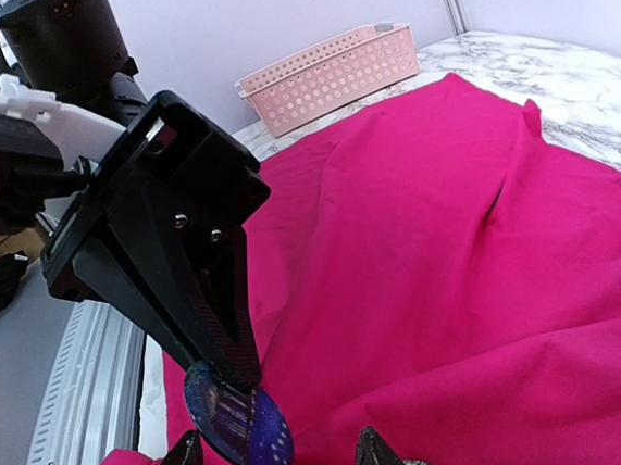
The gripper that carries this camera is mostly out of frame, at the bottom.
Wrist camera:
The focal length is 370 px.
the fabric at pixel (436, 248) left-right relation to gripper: Right.
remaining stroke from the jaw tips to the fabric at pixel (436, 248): 5.9 inches.
